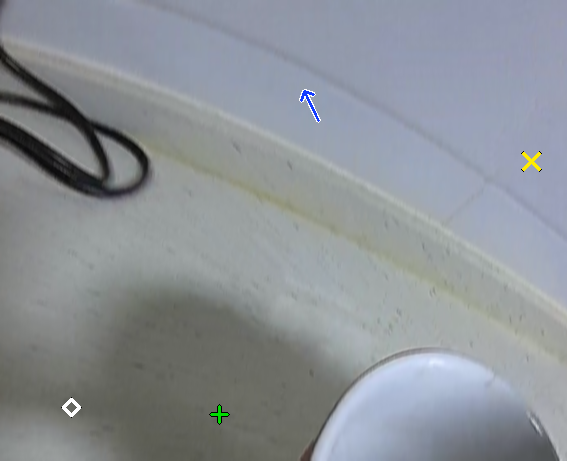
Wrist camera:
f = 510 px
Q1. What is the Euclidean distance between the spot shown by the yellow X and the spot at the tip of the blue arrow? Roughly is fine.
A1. 16cm.

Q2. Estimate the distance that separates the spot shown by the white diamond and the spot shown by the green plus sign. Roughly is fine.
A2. 8cm.

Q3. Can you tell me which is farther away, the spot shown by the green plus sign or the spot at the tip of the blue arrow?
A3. The spot at the tip of the blue arrow.

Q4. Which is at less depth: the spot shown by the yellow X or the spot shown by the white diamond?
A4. The spot shown by the white diamond.

